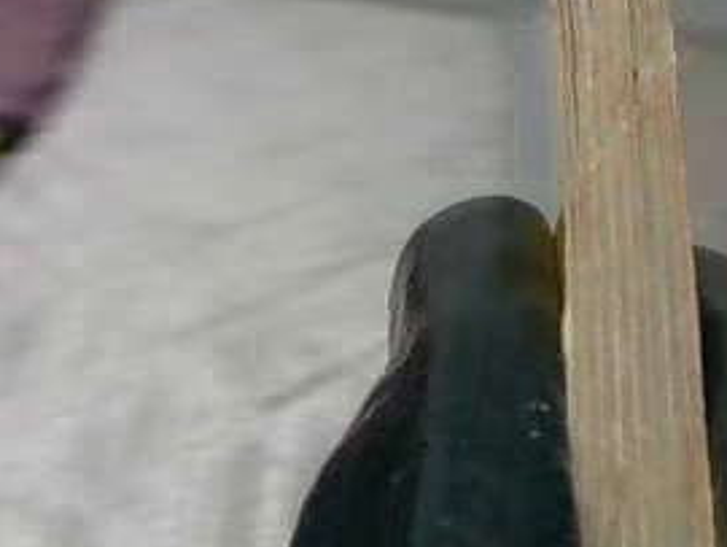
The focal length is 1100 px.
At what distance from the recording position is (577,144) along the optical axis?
79 millimetres

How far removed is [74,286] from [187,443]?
184 mm

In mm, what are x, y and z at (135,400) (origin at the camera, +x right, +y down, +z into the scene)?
(-138, 77, 708)

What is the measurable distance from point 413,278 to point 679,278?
0.081 feet

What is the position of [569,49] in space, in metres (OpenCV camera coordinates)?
(0.016, -0.018, 0.084)

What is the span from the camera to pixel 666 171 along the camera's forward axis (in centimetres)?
7.6

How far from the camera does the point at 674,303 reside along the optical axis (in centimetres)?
7.1

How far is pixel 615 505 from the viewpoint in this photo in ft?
0.211

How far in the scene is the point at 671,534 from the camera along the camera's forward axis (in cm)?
6.3

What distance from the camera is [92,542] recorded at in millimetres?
613

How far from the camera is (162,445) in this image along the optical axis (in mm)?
675

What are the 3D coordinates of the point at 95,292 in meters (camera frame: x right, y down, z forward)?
(-0.184, 0.012, 0.802)

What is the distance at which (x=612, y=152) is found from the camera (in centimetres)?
7.6

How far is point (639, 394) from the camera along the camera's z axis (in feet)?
0.220
